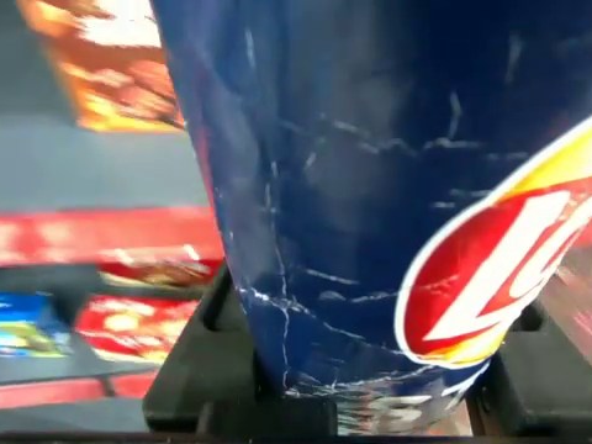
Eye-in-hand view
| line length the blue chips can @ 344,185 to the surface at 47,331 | 67 cm |
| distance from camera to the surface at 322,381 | 7 cm |
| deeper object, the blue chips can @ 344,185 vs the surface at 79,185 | the surface at 79,185 |
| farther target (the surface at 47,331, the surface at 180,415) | the surface at 47,331 |
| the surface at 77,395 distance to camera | 62 cm |
